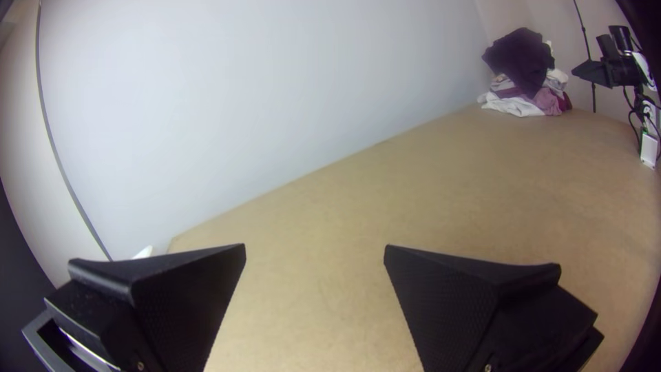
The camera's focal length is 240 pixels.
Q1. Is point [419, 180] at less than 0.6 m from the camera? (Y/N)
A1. Y

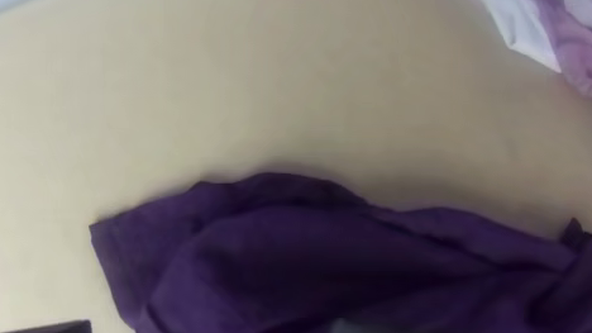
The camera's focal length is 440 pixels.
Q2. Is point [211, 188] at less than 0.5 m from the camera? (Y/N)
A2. Y

